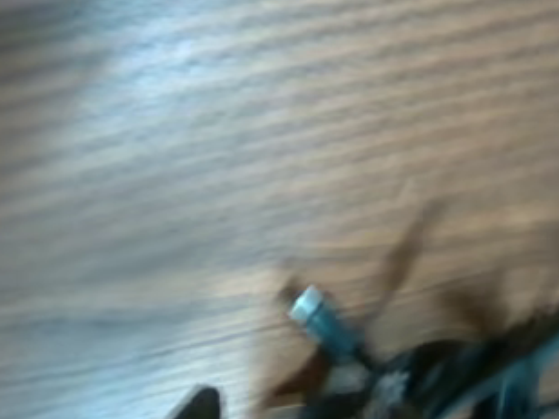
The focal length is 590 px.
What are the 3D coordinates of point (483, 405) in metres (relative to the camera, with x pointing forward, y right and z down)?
(0.220, 0.078, 0.074)

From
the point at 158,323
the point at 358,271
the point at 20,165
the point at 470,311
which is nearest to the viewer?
the point at 20,165

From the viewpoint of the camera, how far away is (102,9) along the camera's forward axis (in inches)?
5.78

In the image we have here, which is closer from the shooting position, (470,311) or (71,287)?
(71,287)

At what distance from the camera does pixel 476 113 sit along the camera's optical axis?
19.4 centimetres

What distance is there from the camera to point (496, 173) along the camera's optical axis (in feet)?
0.668

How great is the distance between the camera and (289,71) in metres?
0.168

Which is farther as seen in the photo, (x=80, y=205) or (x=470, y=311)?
(x=470, y=311)

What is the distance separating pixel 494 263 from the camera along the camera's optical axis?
214mm

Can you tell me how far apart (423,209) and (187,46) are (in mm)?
93

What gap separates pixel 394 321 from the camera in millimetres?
203

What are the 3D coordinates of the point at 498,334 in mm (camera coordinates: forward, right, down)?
(223, 84, 48)

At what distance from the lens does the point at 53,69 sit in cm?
14.6

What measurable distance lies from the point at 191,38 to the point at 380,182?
73mm

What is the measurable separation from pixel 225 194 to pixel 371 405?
0.314ft

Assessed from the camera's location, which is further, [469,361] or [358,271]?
[469,361]

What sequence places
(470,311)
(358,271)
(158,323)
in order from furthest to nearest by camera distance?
1. (470,311)
2. (358,271)
3. (158,323)

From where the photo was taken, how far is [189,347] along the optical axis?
177mm

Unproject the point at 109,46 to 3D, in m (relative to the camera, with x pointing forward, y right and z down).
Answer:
(0.150, -0.042, -0.041)

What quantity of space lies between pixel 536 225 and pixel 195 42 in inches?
5.59

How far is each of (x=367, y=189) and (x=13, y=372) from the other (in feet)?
0.374

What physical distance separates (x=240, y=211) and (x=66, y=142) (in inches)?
1.99

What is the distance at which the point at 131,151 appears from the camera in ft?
0.517
